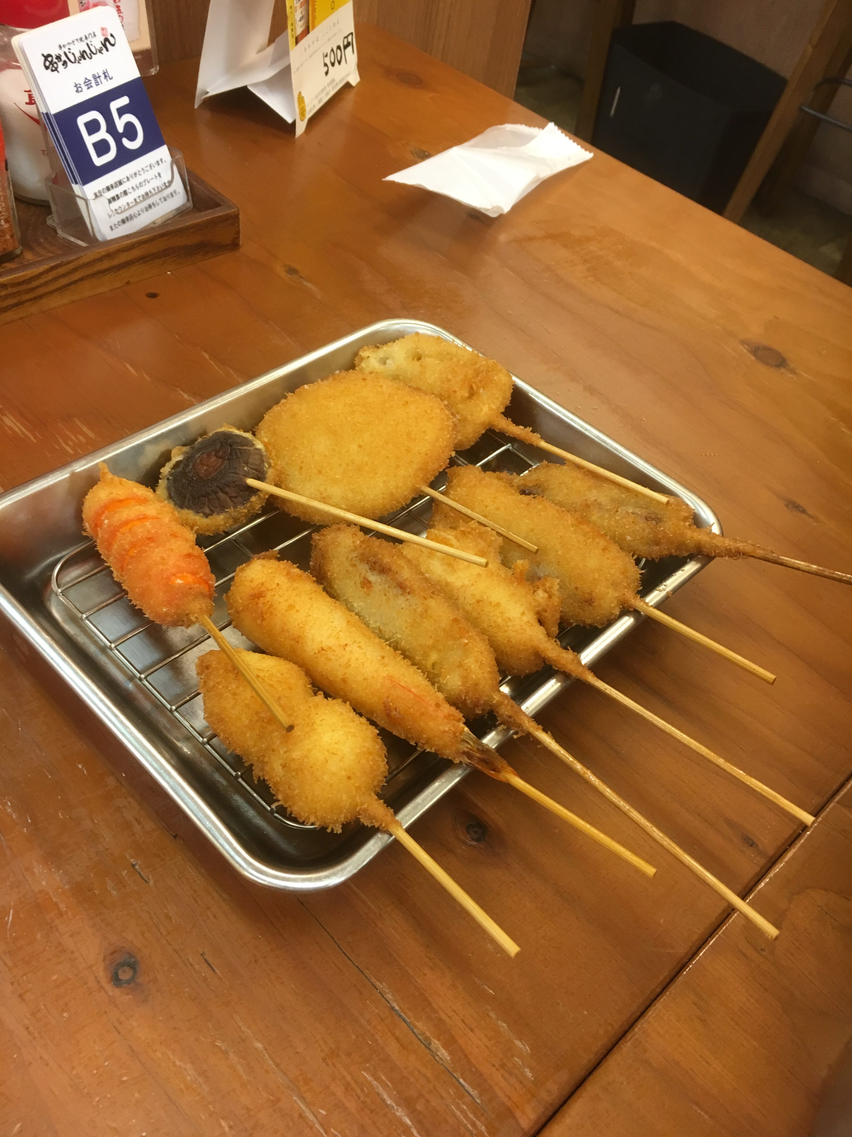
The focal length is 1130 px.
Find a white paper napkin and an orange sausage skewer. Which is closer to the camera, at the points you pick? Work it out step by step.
White paper napkin: at (495, 166), depth ≈ 60.2 cm
Orange sausage skewer: at (158, 563), depth ≈ 35.9 cm
Comparison: 35.9 < 60.2
Closer to the camera: orange sausage skewer
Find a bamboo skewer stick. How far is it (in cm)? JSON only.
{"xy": [644, 823], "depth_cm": 32.1}
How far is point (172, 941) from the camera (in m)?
0.318
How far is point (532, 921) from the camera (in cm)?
33.2
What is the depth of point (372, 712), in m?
0.353
